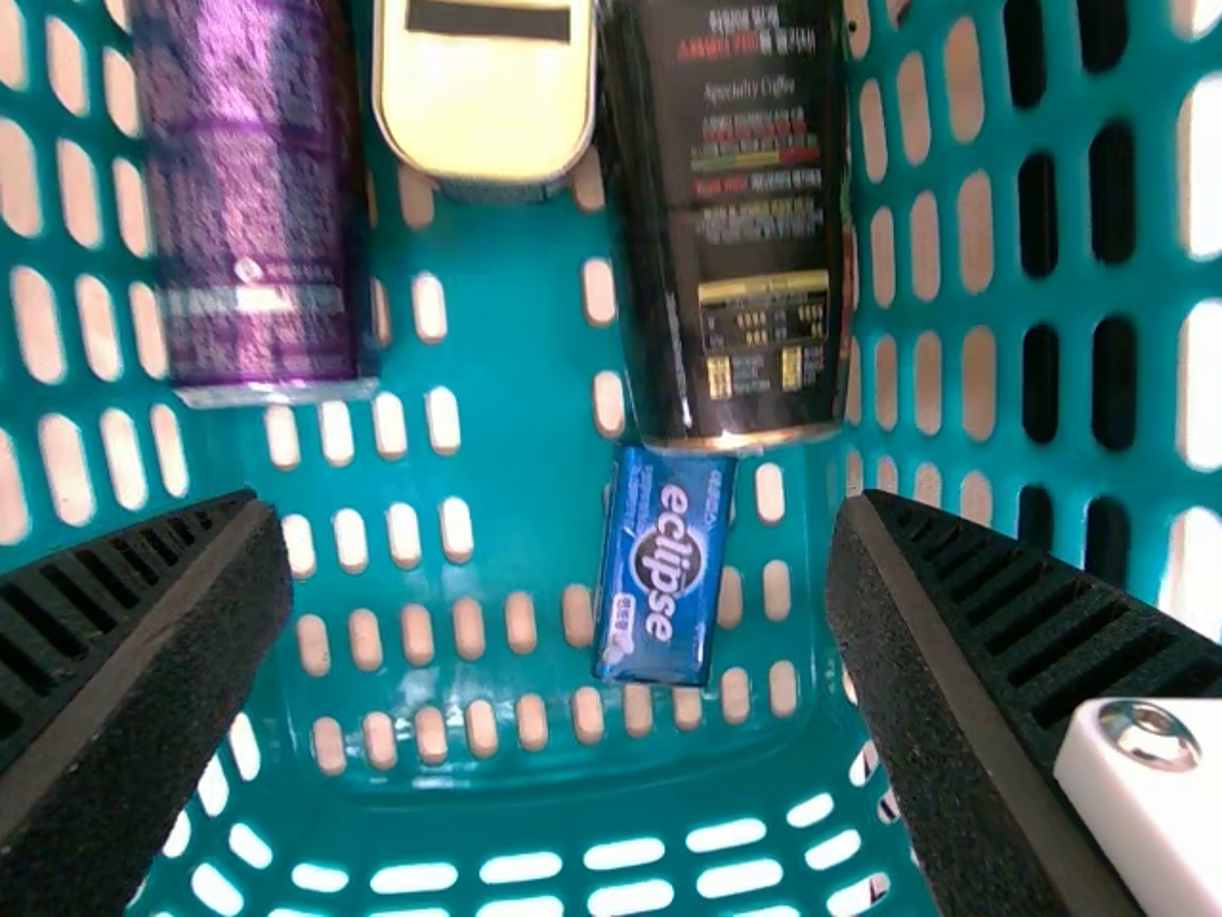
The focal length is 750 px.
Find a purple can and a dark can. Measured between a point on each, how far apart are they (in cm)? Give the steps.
Purple can: at (258, 211), depth ~ 18.8 cm
Dark can: at (737, 232), depth ~ 18.7 cm
Gap in the image plane ~ 12.2 cm
Depth gap = 18.8 - 18.7 = 0.1 cm
Distance = sqrt(gap in the image plane**2 + depth gap**2) = sqrt(12.2**2 + 0.1**2) = 12.2 cm
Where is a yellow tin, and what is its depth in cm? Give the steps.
Location: (484, 96)
Edge pixels: (373, 92), (594, 92)
Size in pixels = 594 - 373 = 221 px
Real size ~ 5.8 cm
Distance from the camera = focal length * real size / size in pixels = 750 * 5.8 / 221 = 19.7 cm
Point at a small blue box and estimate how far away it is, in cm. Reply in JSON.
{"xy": [663, 562], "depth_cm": 23.9}
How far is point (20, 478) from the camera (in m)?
0.163
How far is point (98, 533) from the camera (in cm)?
18.3
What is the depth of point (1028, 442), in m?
0.157
